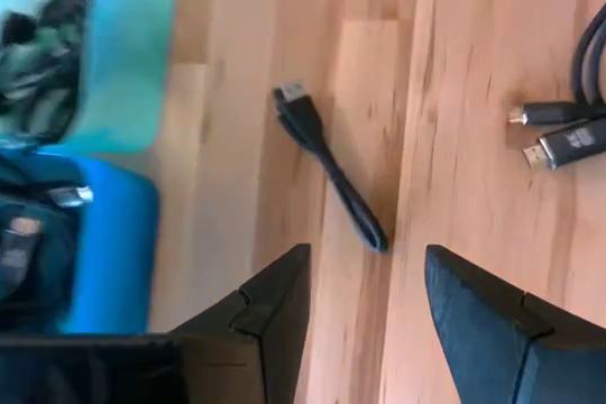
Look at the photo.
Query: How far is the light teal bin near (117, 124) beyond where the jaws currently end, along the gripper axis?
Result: 11.3 centimeters
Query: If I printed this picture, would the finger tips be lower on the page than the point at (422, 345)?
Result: No
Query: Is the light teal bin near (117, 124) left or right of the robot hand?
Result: Left
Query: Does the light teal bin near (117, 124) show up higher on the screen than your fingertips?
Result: Yes
